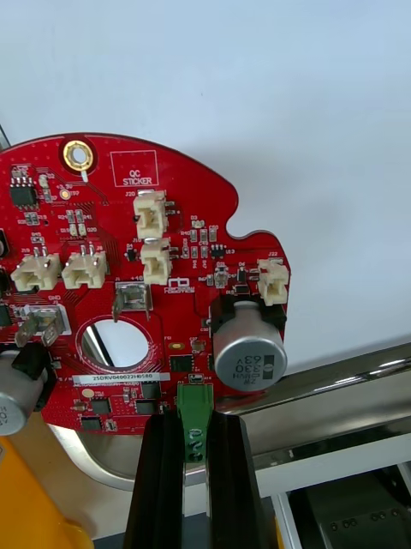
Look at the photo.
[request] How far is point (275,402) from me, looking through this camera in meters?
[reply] 0.177
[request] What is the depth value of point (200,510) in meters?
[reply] 0.217
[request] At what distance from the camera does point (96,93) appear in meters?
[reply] 0.121
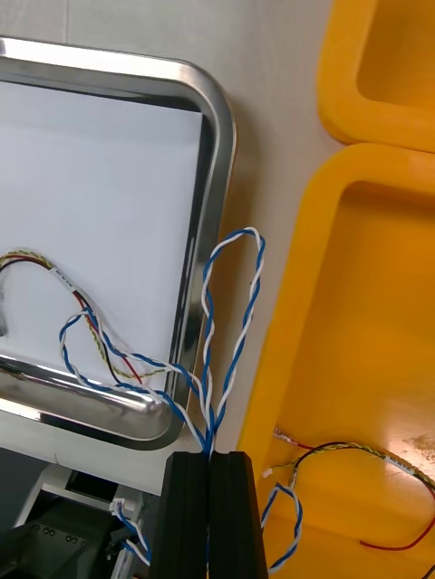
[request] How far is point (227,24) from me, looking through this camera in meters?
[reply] 0.201
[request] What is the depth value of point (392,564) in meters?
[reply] 0.277
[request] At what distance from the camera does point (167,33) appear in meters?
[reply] 0.208
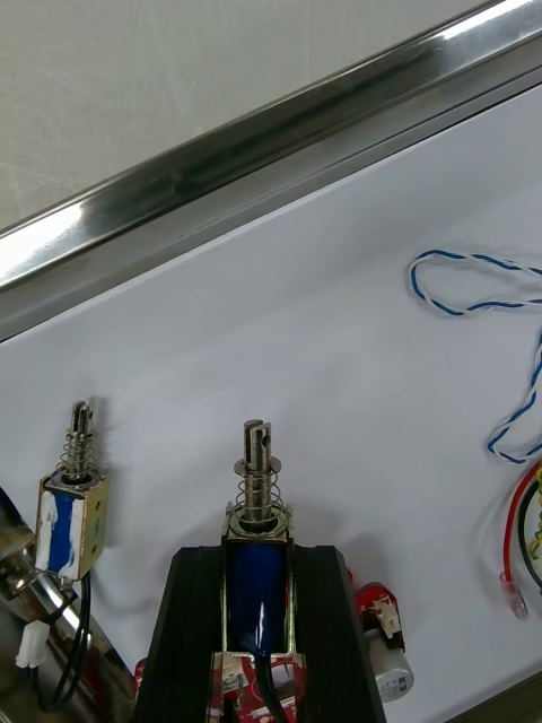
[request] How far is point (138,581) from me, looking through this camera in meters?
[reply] 0.147
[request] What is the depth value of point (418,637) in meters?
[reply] 0.168
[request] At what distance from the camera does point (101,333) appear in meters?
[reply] 0.129
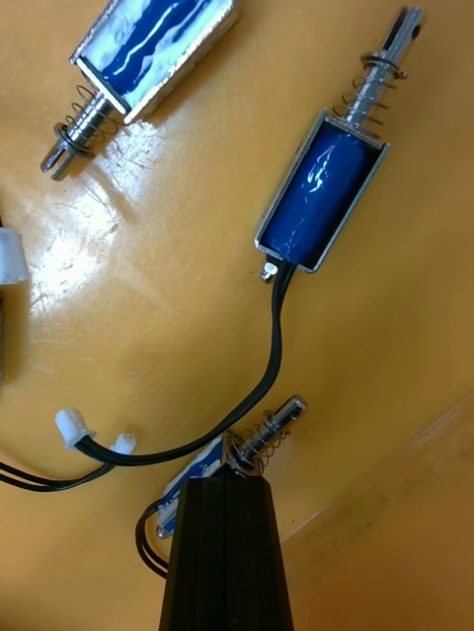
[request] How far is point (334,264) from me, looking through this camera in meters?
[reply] 0.095
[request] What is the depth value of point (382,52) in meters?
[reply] 0.075
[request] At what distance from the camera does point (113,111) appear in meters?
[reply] 0.080
